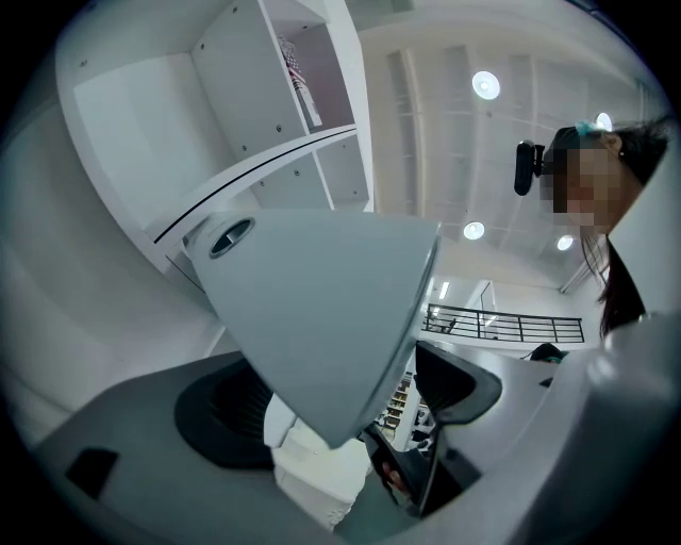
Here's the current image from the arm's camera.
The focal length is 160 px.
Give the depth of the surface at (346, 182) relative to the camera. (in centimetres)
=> Looks like 63.6 centimetres.
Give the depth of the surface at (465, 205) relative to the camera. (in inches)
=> Maybe 163.2 inches.
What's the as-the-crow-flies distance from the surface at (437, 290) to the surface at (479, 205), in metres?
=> Approximately 3.225 metres.
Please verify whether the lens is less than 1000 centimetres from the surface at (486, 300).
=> Yes.
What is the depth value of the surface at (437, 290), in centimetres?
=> I'd say 547.0 centimetres.
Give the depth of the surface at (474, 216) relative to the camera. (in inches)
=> Around 165.6 inches.
